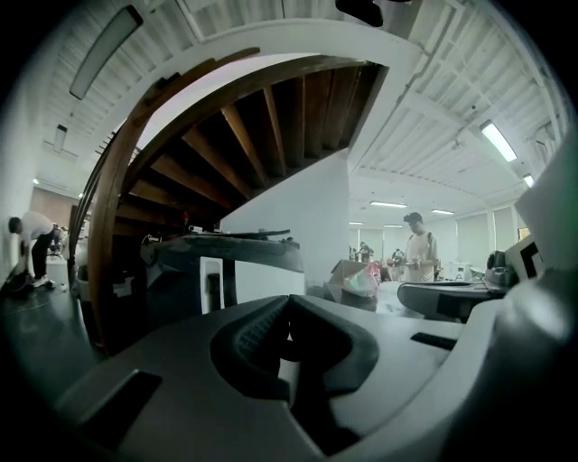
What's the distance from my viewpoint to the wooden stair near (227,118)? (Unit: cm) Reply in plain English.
It's about 67.1 centimetres away.

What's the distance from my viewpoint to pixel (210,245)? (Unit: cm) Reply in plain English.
It's about 43.6 centimetres away.

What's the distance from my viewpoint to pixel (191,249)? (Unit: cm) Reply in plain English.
It's about 41.0 centimetres away.

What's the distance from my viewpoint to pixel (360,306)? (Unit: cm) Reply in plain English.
It's about 46.0 centimetres away.

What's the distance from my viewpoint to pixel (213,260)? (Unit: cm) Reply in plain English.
It's about 40.5 centimetres away.

